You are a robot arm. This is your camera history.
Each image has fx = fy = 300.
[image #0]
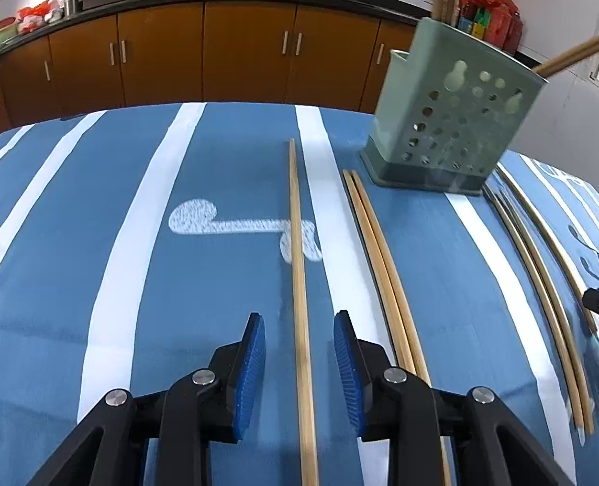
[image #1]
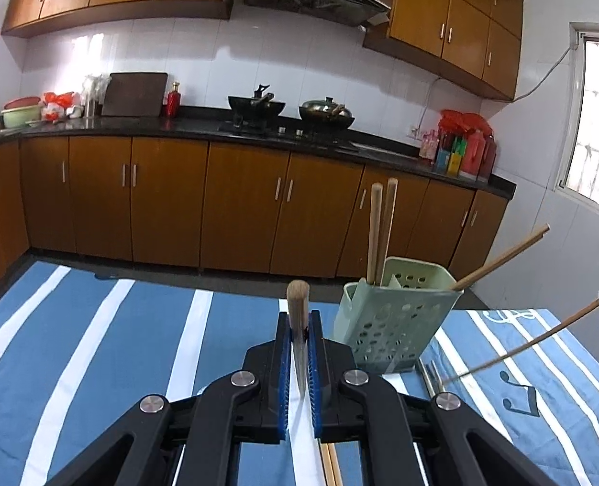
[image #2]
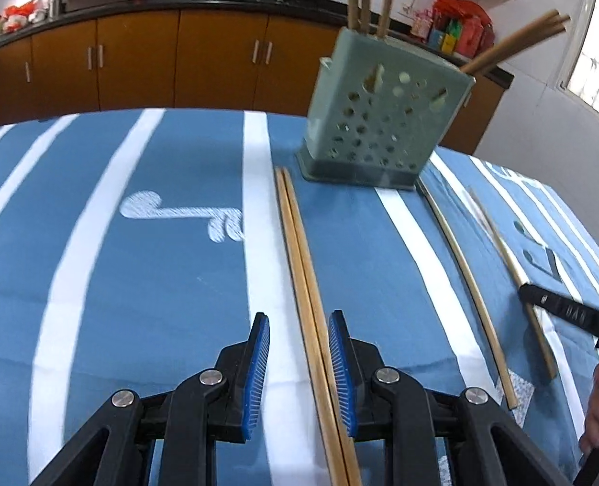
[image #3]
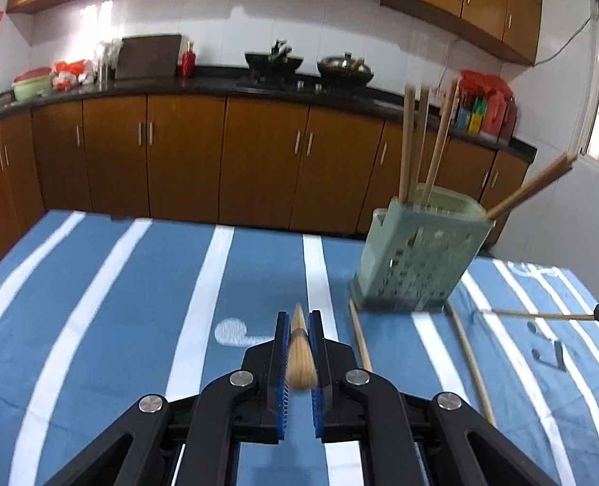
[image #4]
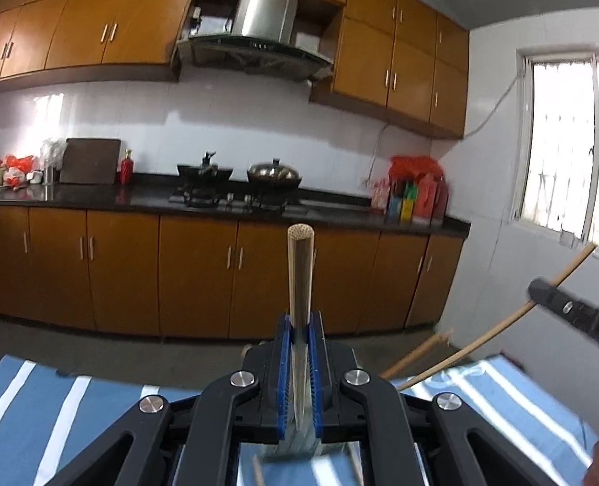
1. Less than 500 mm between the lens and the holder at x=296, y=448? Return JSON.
{"estimate": true}
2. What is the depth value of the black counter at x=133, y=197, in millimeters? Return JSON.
{"estimate_mm": 1314}
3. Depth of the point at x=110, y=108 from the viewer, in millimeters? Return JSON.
{"estimate_mm": 1442}
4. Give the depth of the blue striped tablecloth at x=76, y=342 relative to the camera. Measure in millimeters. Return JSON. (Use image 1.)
{"estimate_mm": 272}
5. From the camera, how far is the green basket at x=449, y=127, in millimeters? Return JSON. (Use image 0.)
{"estimate_mm": 195}
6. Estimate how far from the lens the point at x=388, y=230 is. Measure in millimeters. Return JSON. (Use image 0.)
{"estimate_mm": 201}
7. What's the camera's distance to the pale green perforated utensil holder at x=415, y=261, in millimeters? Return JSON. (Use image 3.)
{"estimate_mm": 295}
